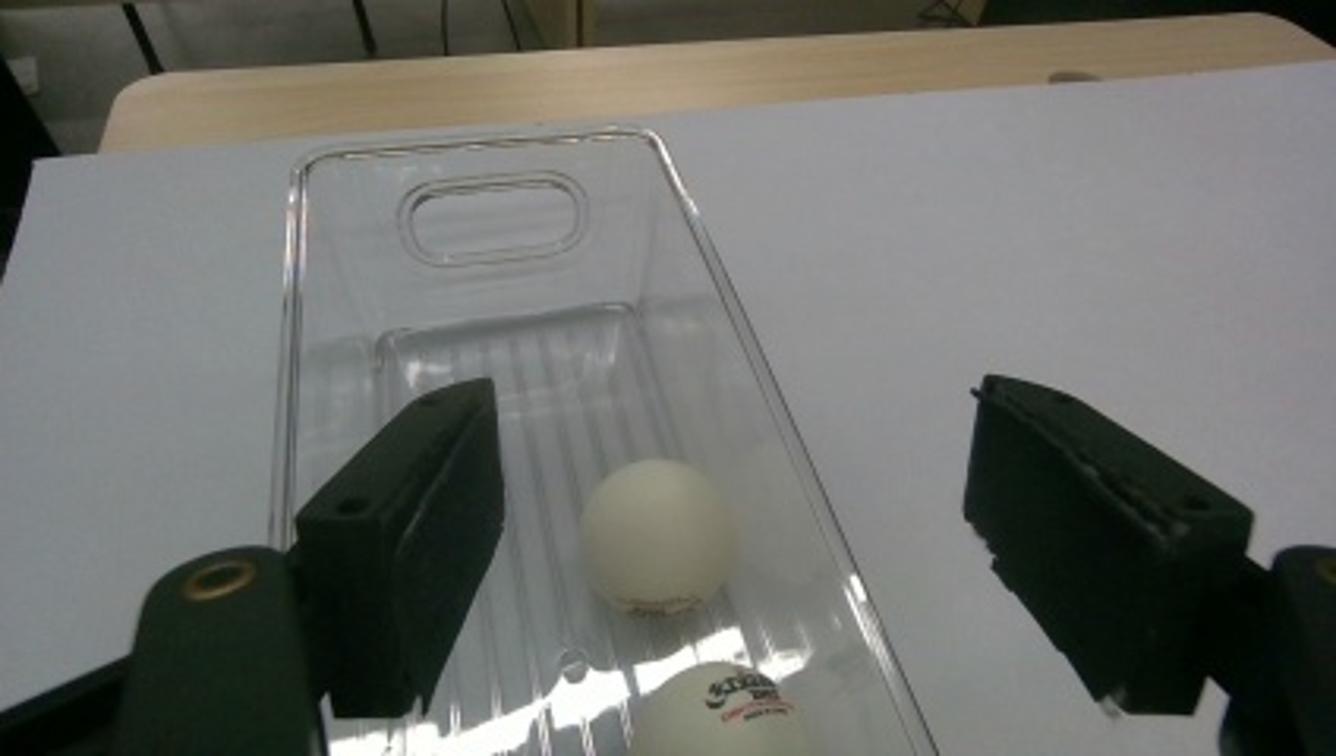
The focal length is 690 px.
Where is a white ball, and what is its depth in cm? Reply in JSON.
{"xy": [656, 521], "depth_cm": 16.3}
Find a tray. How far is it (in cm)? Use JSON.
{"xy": [502, 259], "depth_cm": 23.0}
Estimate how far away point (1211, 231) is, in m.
0.324
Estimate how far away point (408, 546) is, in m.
0.069
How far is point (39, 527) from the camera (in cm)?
18.9
